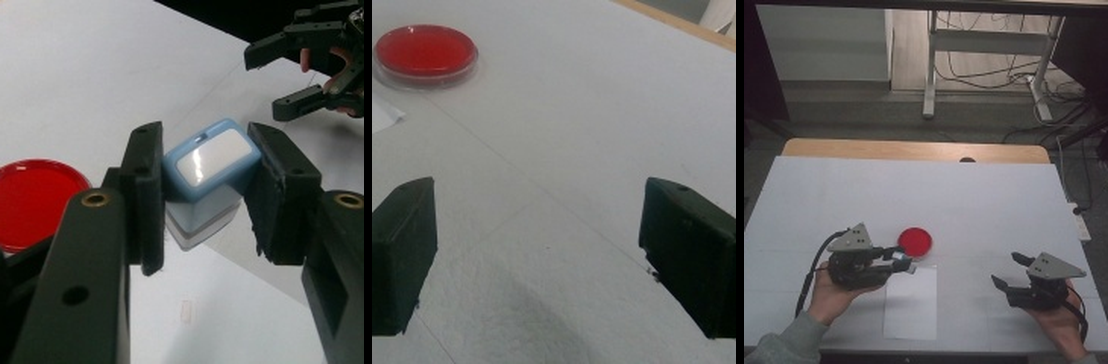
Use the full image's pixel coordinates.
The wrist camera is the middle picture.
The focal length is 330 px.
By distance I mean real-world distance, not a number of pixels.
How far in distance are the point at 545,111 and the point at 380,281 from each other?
0.194 meters

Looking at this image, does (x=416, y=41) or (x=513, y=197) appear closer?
(x=513, y=197)

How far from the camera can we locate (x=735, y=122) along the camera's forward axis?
0.275 metres

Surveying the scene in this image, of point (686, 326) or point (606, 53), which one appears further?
point (606, 53)

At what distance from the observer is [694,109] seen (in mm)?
278

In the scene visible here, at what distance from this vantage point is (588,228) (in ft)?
0.582

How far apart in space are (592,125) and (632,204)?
7.1cm

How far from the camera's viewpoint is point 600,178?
20.5 centimetres

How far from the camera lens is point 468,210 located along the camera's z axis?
0.169m

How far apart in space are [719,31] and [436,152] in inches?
85.31

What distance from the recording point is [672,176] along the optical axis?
219 millimetres

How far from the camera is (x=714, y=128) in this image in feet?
0.869

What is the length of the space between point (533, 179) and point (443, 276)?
0.076m

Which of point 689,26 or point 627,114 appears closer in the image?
point 627,114

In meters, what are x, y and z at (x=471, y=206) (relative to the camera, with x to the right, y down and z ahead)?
(-0.044, 0.013, 0.171)

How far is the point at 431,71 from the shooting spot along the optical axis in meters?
0.224

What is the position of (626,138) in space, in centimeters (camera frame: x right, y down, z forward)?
(4.9, -3.0, 23.7)

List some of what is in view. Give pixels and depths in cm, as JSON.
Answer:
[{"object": "round red dish", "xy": [425, 49], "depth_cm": 24.5}]
